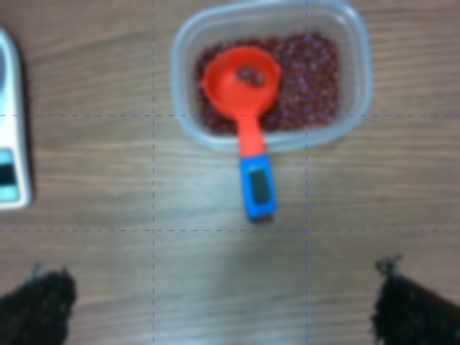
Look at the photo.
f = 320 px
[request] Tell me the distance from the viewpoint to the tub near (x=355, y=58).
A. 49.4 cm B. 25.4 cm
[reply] B.
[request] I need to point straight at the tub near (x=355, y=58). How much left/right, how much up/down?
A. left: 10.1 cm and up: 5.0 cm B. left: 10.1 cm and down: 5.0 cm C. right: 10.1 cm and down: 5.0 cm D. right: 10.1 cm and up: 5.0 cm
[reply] D.
